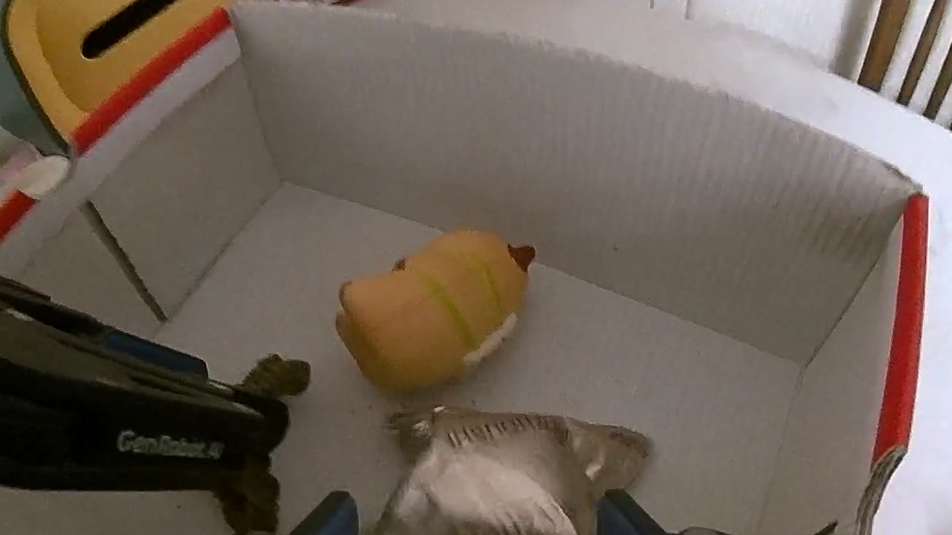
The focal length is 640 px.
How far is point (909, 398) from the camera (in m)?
0.127
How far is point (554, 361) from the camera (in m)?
0.243
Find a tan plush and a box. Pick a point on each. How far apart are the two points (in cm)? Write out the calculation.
Tan plush: at (421, 325), depth ≈ 21.6 cm
Box: at (728, 290), depth ≈ 23.4 cm
Gap in the image plane ≈ 11.7 cm
Depth gap = 23.4 - 21.6 = 1.8 cm
Distance = √(gap in the image plane² + depth gap²) = √(11.7² + 1.8²) = 11.8 cm
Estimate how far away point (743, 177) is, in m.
0.194
